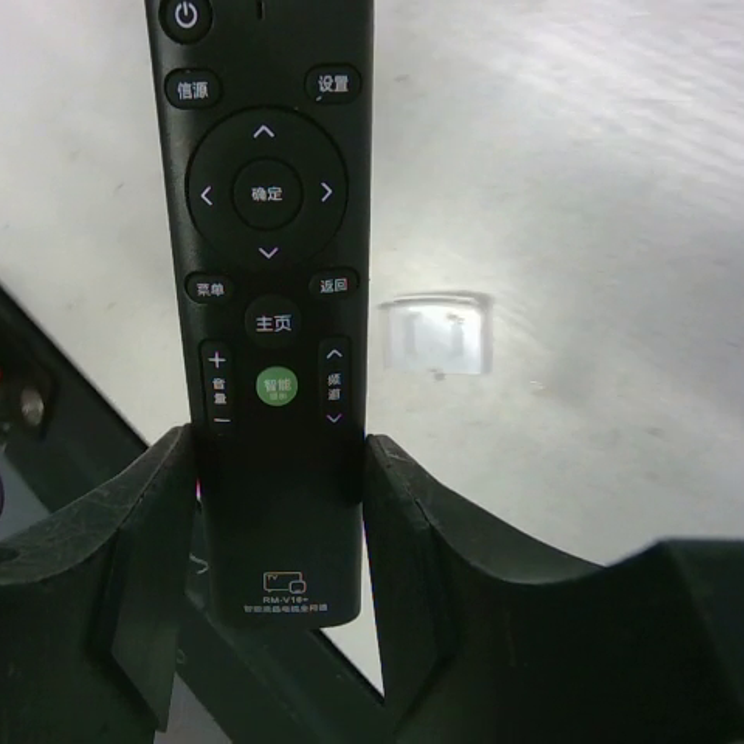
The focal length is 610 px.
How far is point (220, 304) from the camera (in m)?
0.120
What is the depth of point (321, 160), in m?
0.110
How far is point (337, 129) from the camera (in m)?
0.108
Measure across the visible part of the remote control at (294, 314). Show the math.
Real size ≈ 3.8 cm
Edge pixels: (180, 314), (366, 314)
Apparent size = 366 − 180 = 186 px
